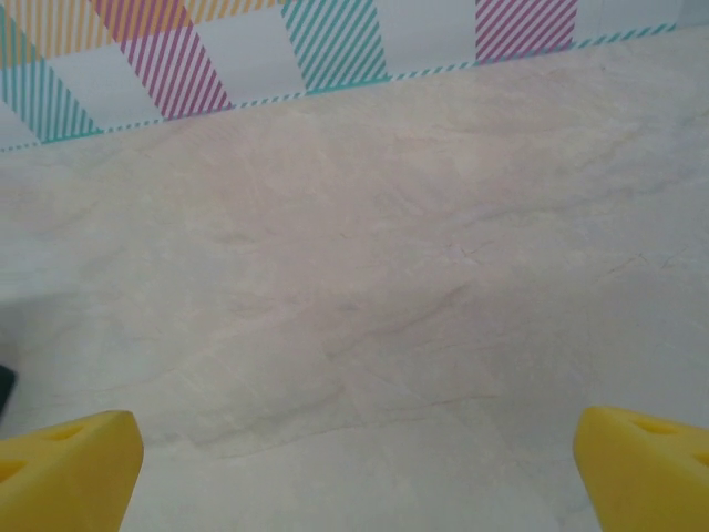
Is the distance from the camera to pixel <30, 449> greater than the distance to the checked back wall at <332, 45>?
no
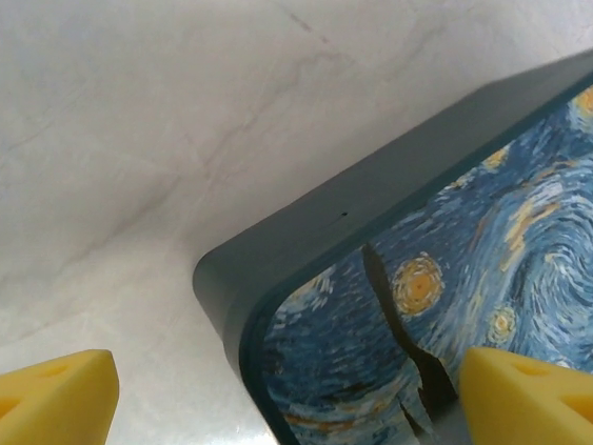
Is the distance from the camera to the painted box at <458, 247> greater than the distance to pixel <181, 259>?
no
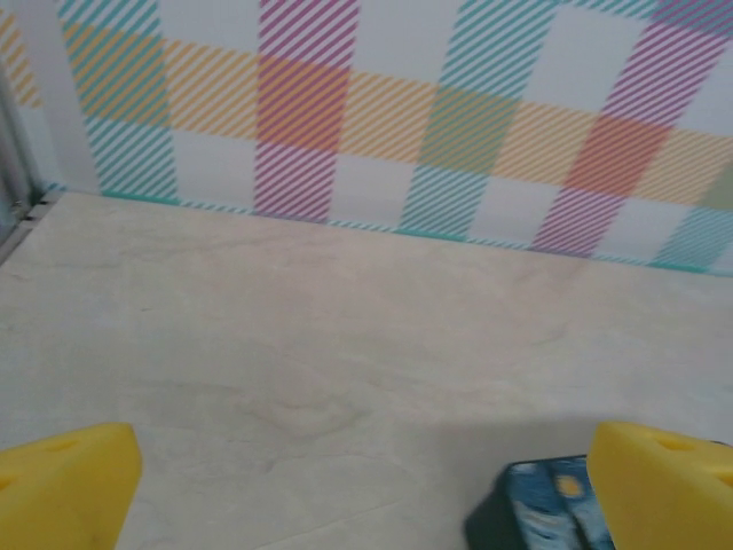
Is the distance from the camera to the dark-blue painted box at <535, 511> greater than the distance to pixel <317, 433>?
no
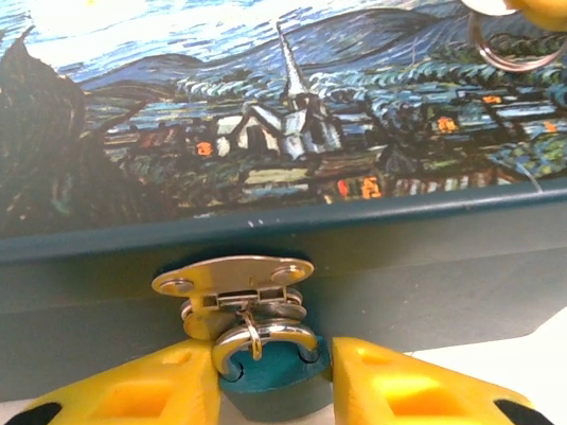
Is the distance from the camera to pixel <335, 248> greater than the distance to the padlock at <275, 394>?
no
